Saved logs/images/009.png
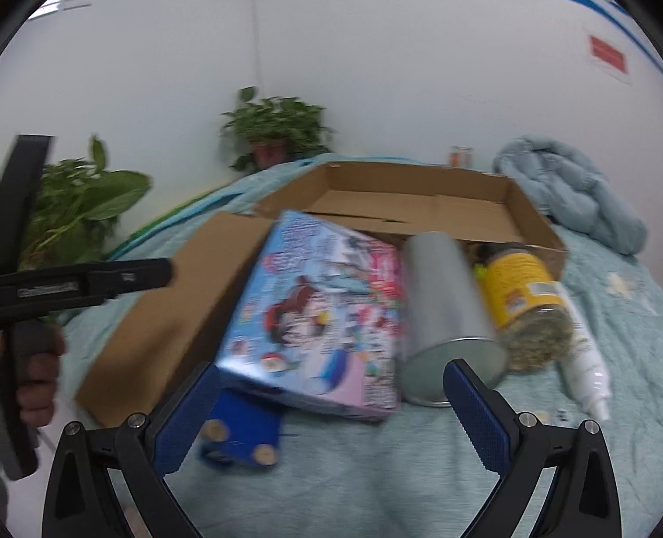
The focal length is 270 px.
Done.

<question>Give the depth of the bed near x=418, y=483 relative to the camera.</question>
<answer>Approx. 10.7cm.</answer>
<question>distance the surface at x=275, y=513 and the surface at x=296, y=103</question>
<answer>Approx. 113.6cm.</answer>
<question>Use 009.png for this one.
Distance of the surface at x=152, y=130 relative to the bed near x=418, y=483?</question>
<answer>Approx. 103.4cm.</answer>
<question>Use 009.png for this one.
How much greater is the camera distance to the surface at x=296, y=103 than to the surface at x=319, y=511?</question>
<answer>Approx. 81.2cm.</answer>
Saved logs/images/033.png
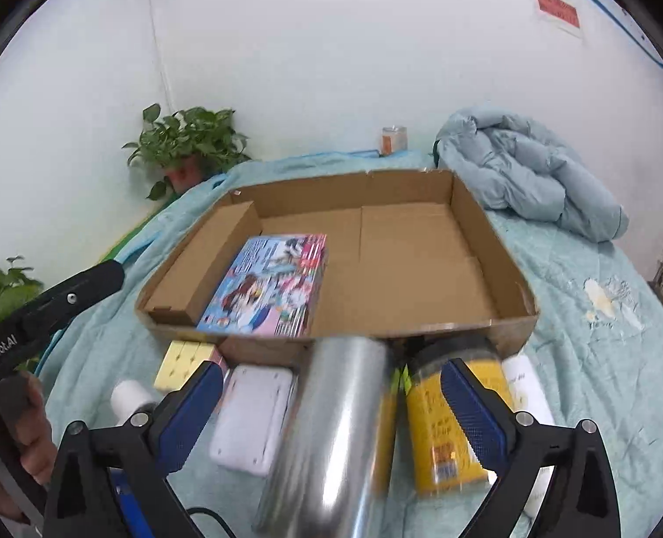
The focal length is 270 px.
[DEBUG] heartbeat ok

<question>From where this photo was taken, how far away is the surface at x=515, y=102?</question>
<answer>Approx. 67.4cm.</answer>
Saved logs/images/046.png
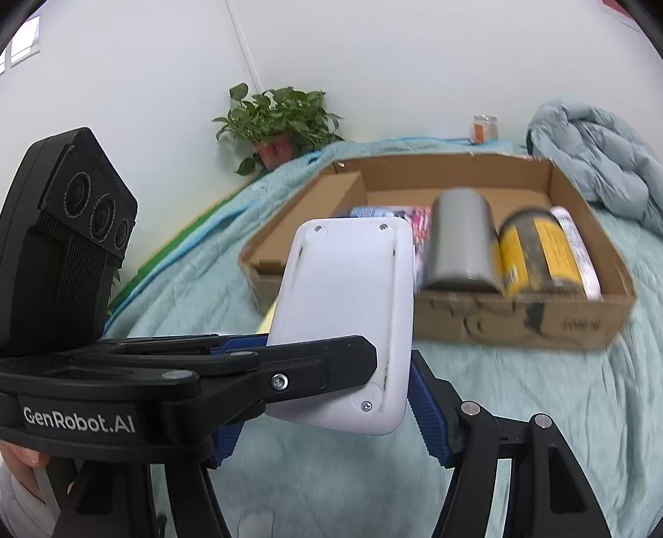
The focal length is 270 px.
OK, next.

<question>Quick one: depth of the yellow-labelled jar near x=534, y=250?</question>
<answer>Approx. 19.1cm.</answer>
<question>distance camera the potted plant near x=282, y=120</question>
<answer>Approx. 79.5cm.</answer>
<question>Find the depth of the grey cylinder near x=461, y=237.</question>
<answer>Approx. 23.1cm.</answer>
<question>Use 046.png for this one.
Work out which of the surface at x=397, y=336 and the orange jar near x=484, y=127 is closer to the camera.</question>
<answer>The surface at x=397, y=336.</answer>
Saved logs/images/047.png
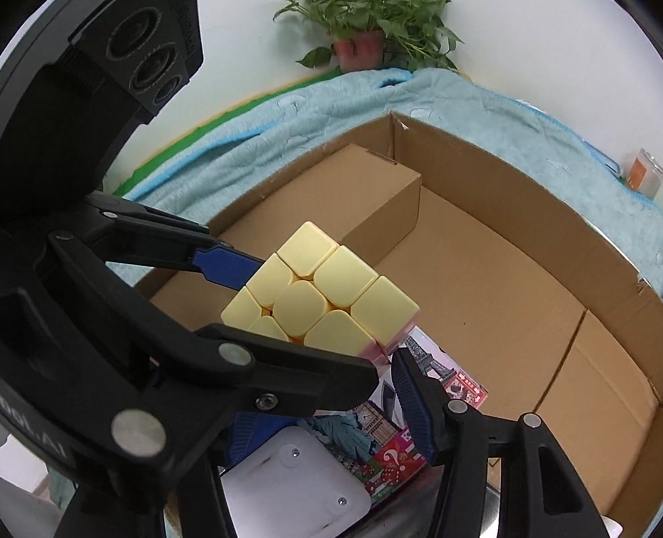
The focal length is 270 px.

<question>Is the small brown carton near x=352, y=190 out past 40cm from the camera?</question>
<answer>Nope.</answer>
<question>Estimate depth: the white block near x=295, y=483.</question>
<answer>Approx. 10.9cm.</answer>
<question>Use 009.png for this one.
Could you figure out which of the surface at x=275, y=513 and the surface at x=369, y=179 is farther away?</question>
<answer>The surface at x=369, y=179.</answer>
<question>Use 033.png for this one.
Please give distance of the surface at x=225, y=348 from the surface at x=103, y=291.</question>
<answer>Approx. 16.3cm.</answer>
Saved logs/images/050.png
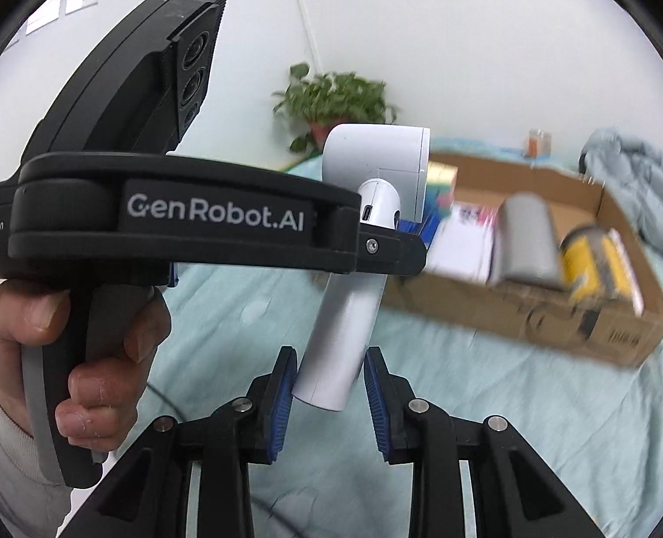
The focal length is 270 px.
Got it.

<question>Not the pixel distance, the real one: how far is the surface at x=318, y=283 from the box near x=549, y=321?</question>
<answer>Approx. 27.5cm.</answer>
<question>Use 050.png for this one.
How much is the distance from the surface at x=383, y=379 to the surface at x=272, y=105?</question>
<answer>Approx. 99.7cm.</answer>
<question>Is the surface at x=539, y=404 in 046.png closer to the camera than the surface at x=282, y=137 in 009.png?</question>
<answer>Yep.</answer>
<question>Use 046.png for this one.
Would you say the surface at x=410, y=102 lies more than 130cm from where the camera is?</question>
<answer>Nope.</answer>
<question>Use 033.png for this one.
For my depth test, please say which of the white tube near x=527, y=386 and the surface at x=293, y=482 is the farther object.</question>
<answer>The white tube near x=527, y=386.</answer>
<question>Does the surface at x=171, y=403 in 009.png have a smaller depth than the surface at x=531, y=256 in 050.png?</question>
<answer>Yep.</answer>
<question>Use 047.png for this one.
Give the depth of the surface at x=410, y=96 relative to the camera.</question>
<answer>Approx. 36.2cm.</answer>
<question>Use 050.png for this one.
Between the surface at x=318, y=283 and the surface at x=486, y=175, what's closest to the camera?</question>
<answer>The surface at x=318, y=283.</answer>
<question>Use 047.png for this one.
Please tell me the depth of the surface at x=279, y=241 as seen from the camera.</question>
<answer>Approx. 16.5cm.</answer>
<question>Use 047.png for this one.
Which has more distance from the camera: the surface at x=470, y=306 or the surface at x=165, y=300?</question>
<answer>The surface at x=470, y=306.</answer>
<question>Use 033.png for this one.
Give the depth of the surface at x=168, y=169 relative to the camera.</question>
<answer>Approx. 77.5cm.</answer>
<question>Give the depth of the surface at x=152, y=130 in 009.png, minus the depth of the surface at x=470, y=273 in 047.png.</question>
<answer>46.1cm.</answer>
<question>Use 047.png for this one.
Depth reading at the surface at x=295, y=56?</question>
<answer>Approx. 53.9cm.</answer>
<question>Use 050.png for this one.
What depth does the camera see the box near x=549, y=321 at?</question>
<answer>Approx. 19.0cm.</answer>
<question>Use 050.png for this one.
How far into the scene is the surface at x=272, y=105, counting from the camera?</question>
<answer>Approx. 82.8cm.</answer>
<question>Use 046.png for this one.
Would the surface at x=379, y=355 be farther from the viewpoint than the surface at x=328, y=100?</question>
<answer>Nope.</answer>
